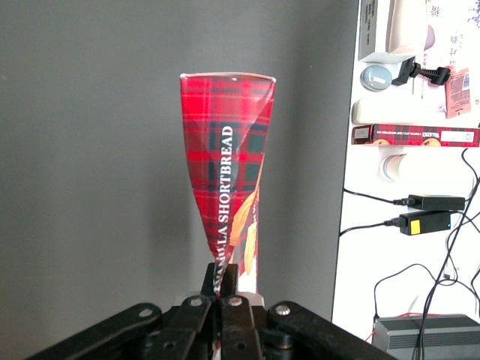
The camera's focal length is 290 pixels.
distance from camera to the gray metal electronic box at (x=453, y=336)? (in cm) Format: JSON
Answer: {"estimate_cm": 67.2}
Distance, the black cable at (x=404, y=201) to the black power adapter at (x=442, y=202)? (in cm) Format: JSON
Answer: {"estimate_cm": 7.9}
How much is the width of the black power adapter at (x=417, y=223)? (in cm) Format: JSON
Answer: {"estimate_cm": 4.6}
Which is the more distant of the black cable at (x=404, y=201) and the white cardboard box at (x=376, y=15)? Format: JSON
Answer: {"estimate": "black cable"}
